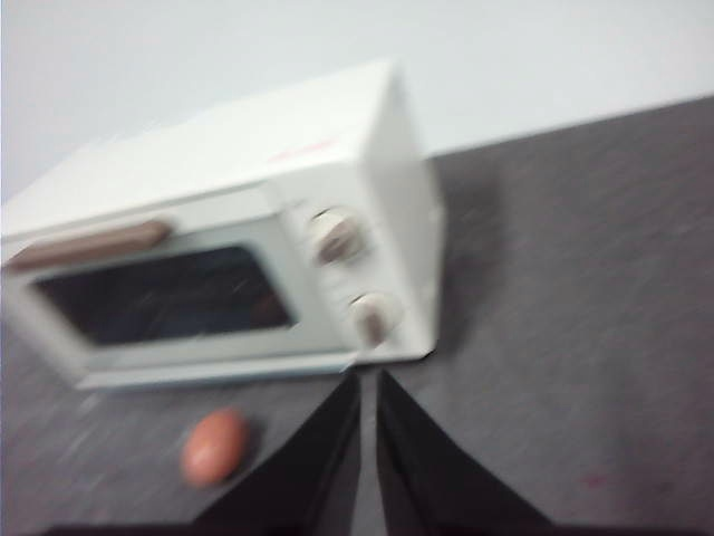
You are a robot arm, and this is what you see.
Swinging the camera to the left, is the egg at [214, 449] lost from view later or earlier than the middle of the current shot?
Later

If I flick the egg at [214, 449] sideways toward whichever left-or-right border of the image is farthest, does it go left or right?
Right

